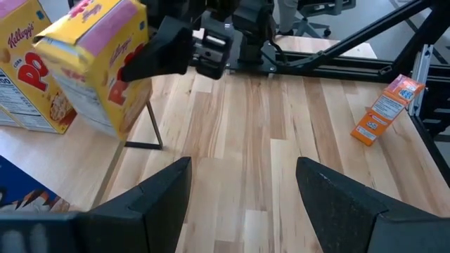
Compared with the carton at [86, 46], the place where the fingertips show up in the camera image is lower.
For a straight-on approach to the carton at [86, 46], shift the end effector 3.9 in to the left and 2.2 in up.
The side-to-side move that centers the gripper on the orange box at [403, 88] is 11.1 in to the right.
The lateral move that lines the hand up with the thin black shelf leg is 6.4 in to the left.
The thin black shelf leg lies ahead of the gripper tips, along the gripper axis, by 11.6 in.
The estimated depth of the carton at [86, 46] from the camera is 5.6 in.
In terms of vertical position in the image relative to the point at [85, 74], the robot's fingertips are further down.
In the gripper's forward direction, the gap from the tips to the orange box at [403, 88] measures 10.9 in.
